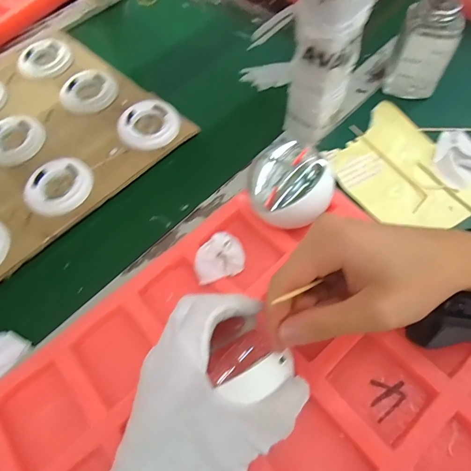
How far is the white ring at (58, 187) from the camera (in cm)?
39.7
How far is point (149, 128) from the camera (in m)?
0.425
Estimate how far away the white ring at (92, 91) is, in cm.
46.1
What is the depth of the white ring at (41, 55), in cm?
49.9
